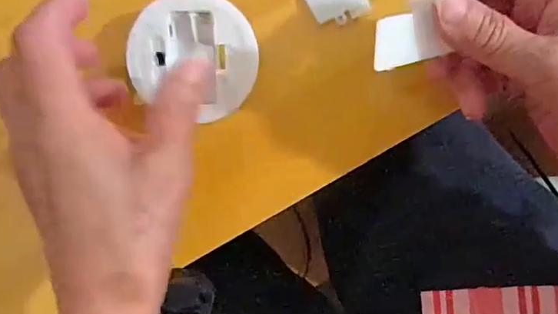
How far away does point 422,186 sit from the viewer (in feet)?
1.067

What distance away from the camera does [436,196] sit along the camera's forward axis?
0.322 m

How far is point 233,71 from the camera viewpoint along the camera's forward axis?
10.94 inches

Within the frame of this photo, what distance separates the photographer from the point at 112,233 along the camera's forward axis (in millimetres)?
200

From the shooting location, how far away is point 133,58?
0.281 m

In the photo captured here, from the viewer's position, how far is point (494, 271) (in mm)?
301

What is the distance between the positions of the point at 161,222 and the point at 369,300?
17.7 cm

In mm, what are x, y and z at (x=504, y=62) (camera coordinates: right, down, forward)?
(94, -39, 204)

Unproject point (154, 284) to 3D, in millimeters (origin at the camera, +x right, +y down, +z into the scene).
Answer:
(-49, 51, 208)

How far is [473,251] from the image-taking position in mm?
309

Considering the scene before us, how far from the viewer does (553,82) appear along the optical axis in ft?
0.651

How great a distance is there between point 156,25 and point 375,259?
0.197 m

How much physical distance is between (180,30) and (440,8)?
14.2 centimetres

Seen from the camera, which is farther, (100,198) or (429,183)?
(429,183)

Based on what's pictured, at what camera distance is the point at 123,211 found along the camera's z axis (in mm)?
204

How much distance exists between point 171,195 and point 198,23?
4.45 inches

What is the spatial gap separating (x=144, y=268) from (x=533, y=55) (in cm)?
17.7

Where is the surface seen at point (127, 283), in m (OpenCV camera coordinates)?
(-0.057, 0.048, 0.200)
